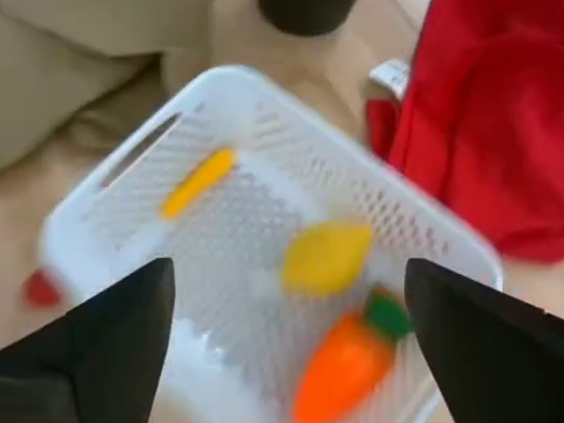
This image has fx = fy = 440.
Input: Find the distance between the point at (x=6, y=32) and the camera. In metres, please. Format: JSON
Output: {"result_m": 0.307}
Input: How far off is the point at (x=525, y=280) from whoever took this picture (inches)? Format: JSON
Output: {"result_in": 12.0}
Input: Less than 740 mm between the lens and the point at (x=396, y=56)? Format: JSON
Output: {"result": true}
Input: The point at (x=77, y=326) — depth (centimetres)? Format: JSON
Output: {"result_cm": 6.9}
